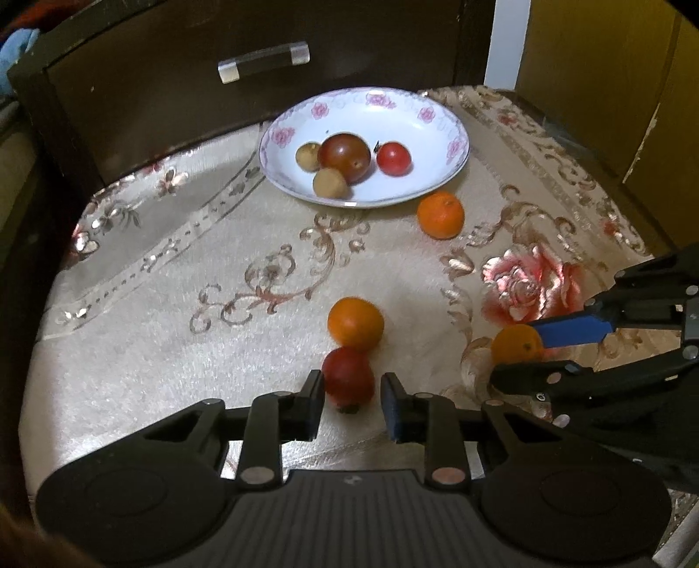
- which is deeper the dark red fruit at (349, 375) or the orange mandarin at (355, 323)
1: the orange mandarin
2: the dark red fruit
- 1: the orange mandarin
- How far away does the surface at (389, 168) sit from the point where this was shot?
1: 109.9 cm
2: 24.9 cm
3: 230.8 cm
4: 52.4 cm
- 2: 24.9 cm
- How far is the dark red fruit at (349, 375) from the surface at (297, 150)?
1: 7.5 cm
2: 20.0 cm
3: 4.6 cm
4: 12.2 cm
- 2: 20.0 cm
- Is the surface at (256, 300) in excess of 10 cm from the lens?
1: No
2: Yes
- 2: Yes
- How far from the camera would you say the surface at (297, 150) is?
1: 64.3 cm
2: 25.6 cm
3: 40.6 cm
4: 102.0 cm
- 2: 25.6 cm
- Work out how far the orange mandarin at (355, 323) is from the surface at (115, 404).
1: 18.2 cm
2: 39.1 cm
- 1: 18.2 cm
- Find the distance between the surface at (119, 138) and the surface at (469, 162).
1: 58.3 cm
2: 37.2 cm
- 2: 37.2 cm
